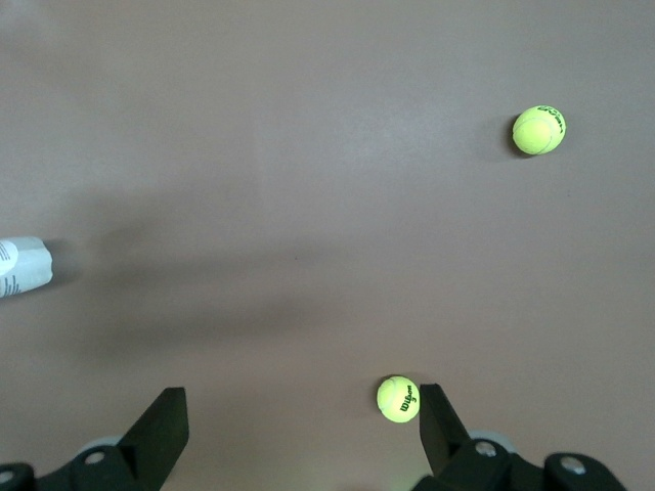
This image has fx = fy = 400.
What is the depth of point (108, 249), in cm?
63.2
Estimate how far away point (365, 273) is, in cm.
63.1
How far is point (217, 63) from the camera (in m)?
0.58
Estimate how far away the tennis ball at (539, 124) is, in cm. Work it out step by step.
Actual span ~ 6.6 cm
Edge pixels: (539, 105), (539, 153)
Span in the image = 153 - 105 = 48 px
Depth = focal length * actual span / span in the image = 400 * 6.6 / 48 = 55.0 cm
